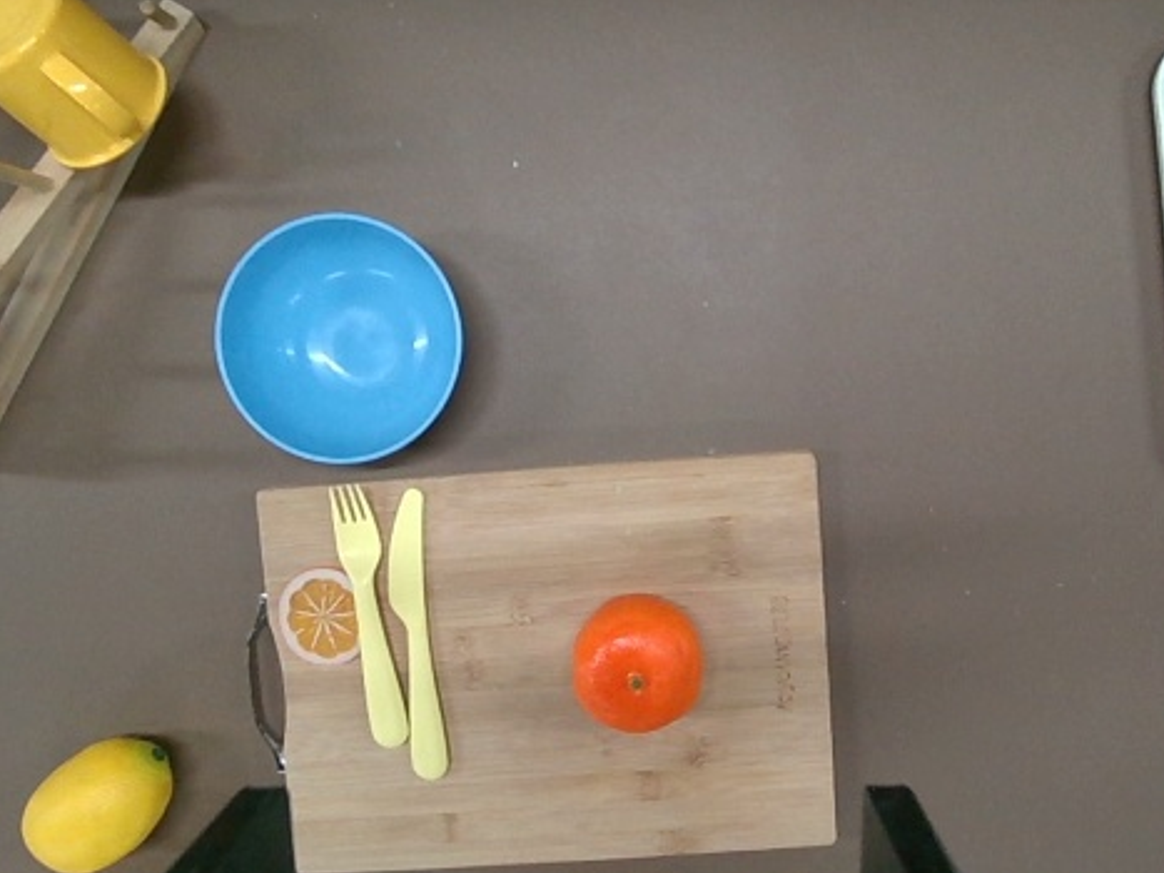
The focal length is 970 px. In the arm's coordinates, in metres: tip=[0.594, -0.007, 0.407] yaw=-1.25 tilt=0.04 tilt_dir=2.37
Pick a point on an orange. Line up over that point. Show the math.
Orange: at (636, 654)
Where the gripper would land: (646, 477)
Offset right in the picture ≈ -0.005 m
Offset up in the picture ≈ -0.087 m
Picture right, in the arm's axes = (cos(yaw), sin(yaw)) = (cos(-1.25), sin(-1.25)) = (0.315, -0.949)
Picture up, in the arm's axes = (-sin(yaw), cos(yaw)) = (0.949, 0.315)
Move = offset right × picture right + offset up × picture up = -0.005 × (0.315, -0.949) + (-0.087) × (0.949, 0.315) = (-0.084, -0.023) m
New position = tip + move = (0.594, -0.007) + (-0.084, -0.023) = (0.510, -0.030) m
Length of the move = √((-0.084)² + (-0.023)²) = 0.087 m
Lined up already (within 0.02 m)? 0.087 ≥ 0.02, so no
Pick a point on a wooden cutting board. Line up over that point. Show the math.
Wooden cutting board: at (719, 532)
Where the gripper would land: (646, 477)
Offset right in the picture ≈ 0.042 m
Offset up in the picture ≈ -0.033 m
Picture right, in the arm's axes = (cos(yaw), sin(yaw)) = (cos(-1.25), sin(-1.25)) = (0.315, -0.949)
Picture up, in the arm's axes = (-sin(yaw), cos(yaw)) = (0.949, 0.315)
Move = offset right × picture right + offset up × picture up = 0.042 × (0.315, -0.949) + (-0.033) × (0.949, 0.315) = (-0.018, -0.050) m
New position = tip + move = (0.594, -0.007) + (-0.018, -0.050) = (0.576, -0.057) m
Length of the move = √((-0.018)² + (-0.050)²) = 0.053 m
Lined up already (within 0.02 m)? 0.053 ≥ 0.02, so no
